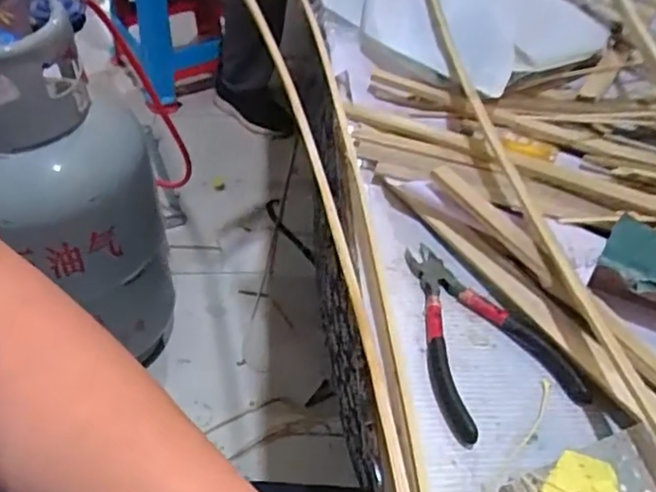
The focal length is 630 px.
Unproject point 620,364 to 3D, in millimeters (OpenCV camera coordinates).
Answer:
(181, 73, 392)

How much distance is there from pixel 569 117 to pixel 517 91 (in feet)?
0.175

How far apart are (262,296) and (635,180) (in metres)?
0.963

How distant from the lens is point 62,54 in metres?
0.823

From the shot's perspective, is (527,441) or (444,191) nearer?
(527,441)

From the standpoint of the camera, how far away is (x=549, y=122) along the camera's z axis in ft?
1.866

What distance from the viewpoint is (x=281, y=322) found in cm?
132.1

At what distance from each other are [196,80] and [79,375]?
1762mm

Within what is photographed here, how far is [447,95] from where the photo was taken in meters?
0.577

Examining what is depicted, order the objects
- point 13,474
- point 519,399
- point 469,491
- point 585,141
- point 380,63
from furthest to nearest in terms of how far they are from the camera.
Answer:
point 380,63, point 585,141, point 519,399, point 469,491, point 13,474

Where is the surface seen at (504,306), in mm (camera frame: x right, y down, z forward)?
(121, 41, 432)

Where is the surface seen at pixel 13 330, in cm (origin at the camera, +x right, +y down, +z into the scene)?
(-13.6, 3.7, 26.7)

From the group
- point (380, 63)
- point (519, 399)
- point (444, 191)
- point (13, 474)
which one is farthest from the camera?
point (380, 63)

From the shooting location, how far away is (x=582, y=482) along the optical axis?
0.328 metres

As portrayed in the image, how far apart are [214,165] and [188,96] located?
0.372 meters

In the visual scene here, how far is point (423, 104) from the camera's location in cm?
59.1

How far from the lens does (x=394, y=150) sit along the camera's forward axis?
0.546 m

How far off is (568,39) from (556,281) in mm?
358

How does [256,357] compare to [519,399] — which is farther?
[256,357]

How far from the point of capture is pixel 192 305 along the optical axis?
135.7 cm

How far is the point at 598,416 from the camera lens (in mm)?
382

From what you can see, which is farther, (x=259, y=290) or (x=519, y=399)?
(x=259, y=290)

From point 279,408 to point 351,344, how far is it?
15.24 inches
